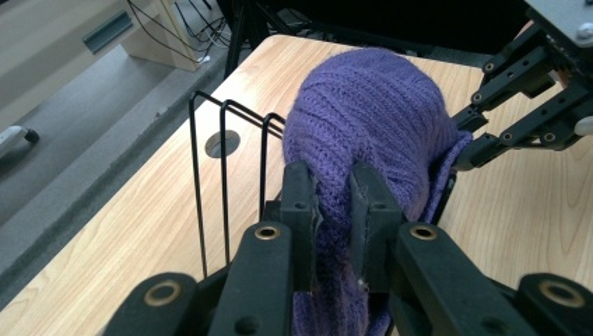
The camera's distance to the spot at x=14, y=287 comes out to 3.3ft.
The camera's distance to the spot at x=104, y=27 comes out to 3.7ft.
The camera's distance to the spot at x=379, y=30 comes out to 4.2ft.
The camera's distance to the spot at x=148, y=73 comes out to 5.2ft.
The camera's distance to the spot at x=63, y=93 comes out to 5.3ft.
